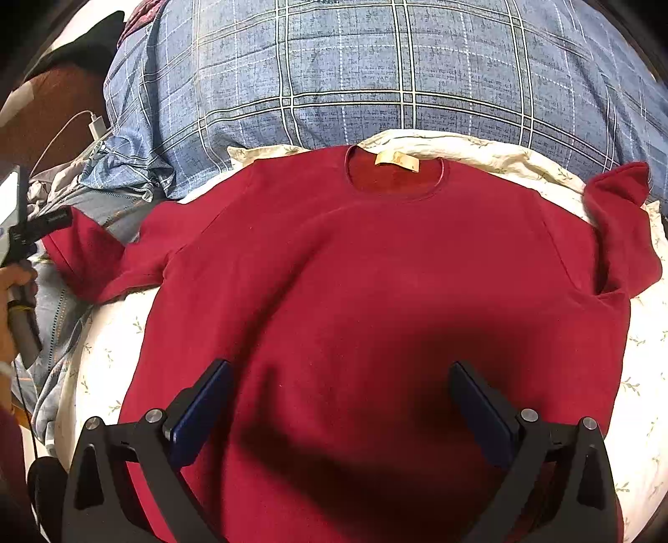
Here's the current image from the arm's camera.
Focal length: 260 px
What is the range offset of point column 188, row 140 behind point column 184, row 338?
About 6.5 in.
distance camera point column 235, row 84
About 10.1 in.
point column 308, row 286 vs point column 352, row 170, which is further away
Point column 352, row 170.
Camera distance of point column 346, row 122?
About 10.7 in.
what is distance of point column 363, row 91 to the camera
About 9.6 in.
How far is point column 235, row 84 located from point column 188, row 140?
About 4.7 in.
